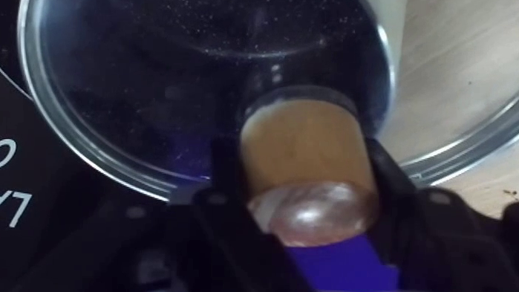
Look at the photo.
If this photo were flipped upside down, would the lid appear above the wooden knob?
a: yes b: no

b: no

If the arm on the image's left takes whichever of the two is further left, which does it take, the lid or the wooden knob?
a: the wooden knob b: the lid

a: the wooden knob

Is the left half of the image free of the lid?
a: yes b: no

a: yes

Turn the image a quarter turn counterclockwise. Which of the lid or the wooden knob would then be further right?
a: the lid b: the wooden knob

b: the wooden knob

